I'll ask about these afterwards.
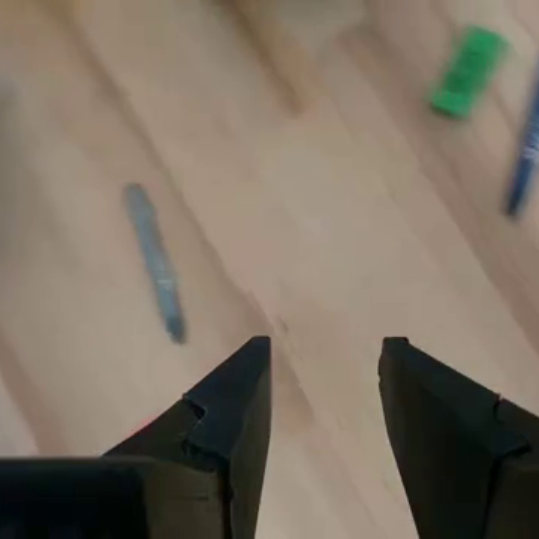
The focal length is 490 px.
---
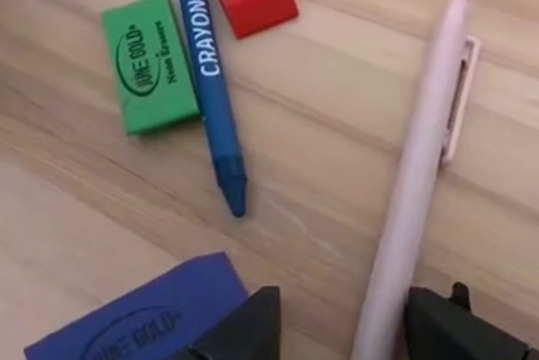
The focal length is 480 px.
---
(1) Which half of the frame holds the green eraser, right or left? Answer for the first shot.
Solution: right
